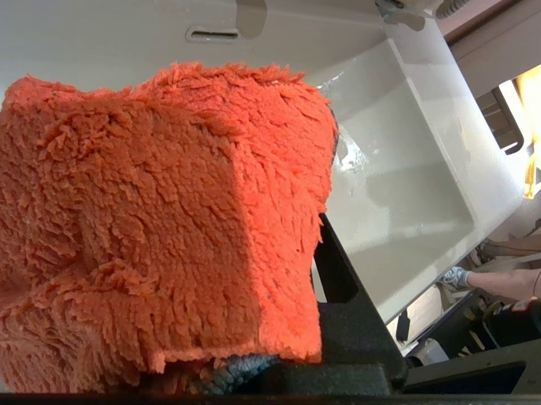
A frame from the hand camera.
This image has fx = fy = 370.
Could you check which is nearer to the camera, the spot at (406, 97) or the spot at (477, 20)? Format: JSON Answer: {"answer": "spot at (406, 97)"}
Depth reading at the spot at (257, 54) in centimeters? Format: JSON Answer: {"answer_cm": 43.7}
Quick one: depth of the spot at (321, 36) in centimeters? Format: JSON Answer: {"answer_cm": 47.8}
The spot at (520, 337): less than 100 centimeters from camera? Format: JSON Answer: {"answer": true}
